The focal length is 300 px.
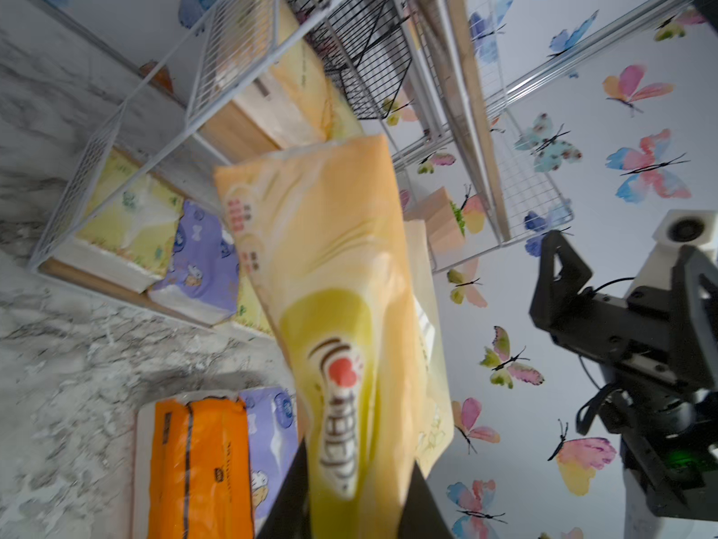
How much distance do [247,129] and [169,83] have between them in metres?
0.438

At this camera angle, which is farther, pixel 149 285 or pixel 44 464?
pixel 149 285

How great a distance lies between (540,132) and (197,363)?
86.5 centimetres

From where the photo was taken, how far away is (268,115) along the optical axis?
25.2 centimetres

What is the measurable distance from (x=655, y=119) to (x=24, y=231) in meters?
1.051

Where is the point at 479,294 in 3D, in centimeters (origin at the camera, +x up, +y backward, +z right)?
(-6.0, -76.8, 30.0)

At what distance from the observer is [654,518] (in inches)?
11.31

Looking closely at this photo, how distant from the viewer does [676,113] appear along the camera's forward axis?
64.2 centimetres

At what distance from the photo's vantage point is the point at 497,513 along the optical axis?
677 millimetres

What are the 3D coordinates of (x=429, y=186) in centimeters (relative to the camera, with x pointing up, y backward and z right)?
(21.8, -86.6, 19.9)

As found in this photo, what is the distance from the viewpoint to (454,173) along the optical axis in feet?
2.746

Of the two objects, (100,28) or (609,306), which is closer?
(609,306)

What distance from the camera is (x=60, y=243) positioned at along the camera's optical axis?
272 millimetres

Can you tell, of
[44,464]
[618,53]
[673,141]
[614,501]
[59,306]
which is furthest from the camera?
[618,53]

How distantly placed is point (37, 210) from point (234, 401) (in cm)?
28.4

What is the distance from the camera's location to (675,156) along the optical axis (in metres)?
0.631

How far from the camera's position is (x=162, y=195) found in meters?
0.368

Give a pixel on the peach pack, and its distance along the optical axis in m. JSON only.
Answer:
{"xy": [335, 279], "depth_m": 0.055}
